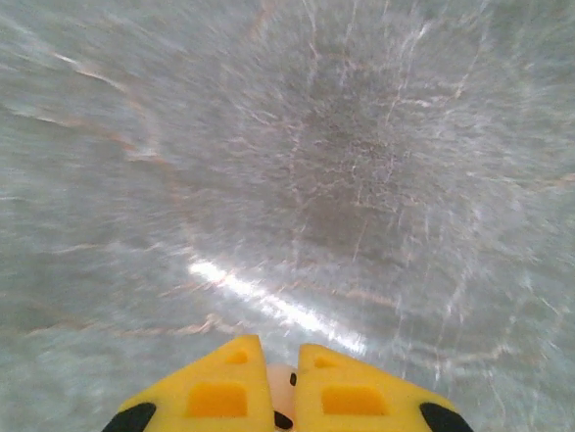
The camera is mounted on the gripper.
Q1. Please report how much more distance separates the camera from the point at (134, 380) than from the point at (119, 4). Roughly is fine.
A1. 2 inches

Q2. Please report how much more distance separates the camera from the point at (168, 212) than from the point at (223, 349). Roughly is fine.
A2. 2 inches

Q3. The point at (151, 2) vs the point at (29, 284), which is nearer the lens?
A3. The point at (151, 2)

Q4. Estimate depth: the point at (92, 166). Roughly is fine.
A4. 5 inches

